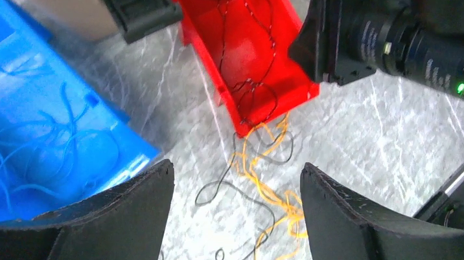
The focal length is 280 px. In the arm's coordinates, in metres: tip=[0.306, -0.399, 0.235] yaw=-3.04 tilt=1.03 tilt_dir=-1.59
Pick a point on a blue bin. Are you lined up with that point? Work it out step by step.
Blue bin: at (59, 149)
Going straight down, the gripper lands at: (211, 168)
Error right in the picture ~ -0.179 m
Error up in the picture ~ 0.019 m
Picture right, in the arm's axes = (cos(yaw), sin(yaw)) = (cos(-3.04), sin(-3.04)) = (-0.995, -0.101)
Picture up, in the arm's axes = (-sin(yaw), cos(yaw)) = (0.101, -0.995)
Move = error right * picture right + error up * picture up = -0.179 * (-0.995, -0.101) + 0.019 * (0.101, -0.995) = (0.180, -0.001) m
Target = tip + move = (0.306, -0.399) + (0.180, -0.001) = (0.486, -0.400) m
Distance to move = sqrt(0.180**2 + (-0.001)**2) = 0.180 m
Lined up (within 0.02 m)? 0.180 >= 0.02, so no
